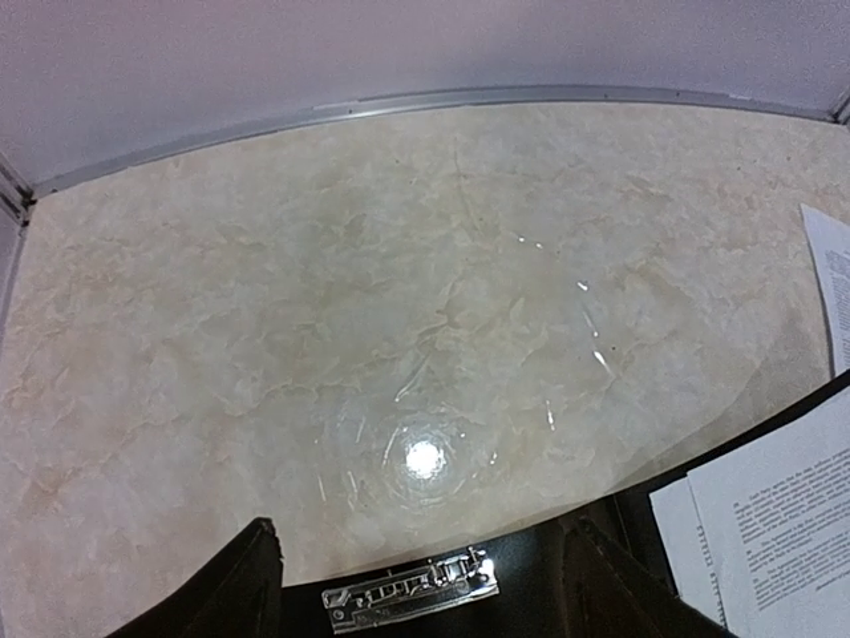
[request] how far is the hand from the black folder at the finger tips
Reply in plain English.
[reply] Something like 180 millimeters.
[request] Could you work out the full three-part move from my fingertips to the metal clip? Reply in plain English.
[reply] Estimate: 6 millimeters to the left, 149 millimeters down and 73 millimeters forward.
